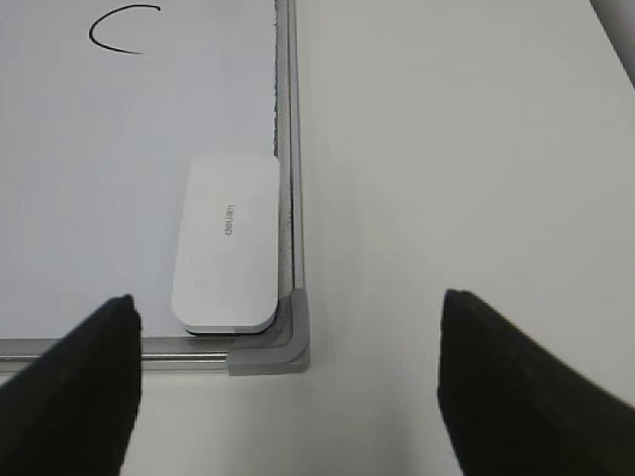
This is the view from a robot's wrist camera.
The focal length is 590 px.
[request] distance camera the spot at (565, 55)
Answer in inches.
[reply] 20.6
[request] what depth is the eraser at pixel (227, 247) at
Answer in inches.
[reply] 14.7
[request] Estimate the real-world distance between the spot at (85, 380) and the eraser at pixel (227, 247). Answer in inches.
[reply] 11.2
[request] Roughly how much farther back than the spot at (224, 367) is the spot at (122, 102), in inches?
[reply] 4.6
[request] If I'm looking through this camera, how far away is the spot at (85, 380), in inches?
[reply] 3.6
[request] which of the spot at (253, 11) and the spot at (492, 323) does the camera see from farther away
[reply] spot at (253, 11)
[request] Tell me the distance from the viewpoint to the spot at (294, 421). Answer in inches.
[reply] 13.1
